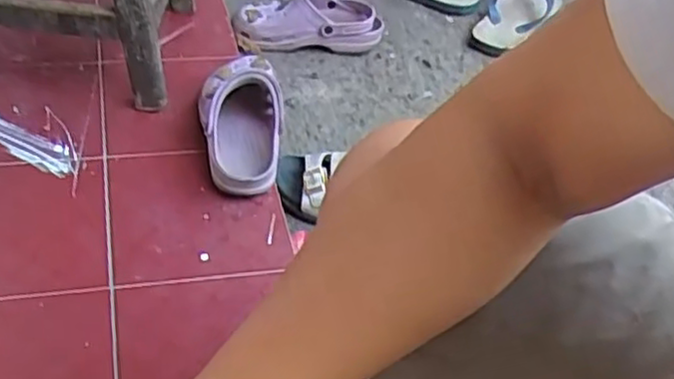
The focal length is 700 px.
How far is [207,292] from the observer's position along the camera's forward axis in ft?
2.400

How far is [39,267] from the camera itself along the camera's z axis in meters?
0.735

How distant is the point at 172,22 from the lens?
1123 millimetres

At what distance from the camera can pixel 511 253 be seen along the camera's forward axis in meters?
0.338

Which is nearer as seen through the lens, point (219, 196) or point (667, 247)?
point (667, 247)

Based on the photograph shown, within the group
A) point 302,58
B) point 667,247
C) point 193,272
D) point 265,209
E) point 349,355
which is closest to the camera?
point 349,355

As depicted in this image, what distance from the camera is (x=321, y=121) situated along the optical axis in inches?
40.38

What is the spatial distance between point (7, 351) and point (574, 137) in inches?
22.34

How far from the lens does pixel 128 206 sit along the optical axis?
0.810m

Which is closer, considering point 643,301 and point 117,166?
point 643,301

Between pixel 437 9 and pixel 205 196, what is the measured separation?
0.652 meters

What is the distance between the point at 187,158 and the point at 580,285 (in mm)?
608

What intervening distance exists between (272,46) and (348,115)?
0.630 feet

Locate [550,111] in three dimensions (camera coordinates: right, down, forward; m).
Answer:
(0.091, -0.033, 0.310)

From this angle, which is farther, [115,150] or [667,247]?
[115,150]

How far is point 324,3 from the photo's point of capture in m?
1.159

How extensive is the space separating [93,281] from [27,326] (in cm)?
8.2

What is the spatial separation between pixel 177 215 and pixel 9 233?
0.621ft

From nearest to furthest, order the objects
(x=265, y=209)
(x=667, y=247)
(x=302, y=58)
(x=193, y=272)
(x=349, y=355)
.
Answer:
1. (x=349, y=355)
2. (x=667, y=247)
3. (x=193, y=272)
4. (x=265, y=209)
5. (x=302, y=58)

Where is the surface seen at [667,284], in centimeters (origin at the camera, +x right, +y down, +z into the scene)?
(17.0, 5.0, 37.5)

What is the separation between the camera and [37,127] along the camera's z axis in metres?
0.902

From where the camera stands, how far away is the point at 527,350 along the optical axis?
0.361 m

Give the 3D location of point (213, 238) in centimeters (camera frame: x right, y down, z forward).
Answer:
(-14.0, 5.6, 78.2)
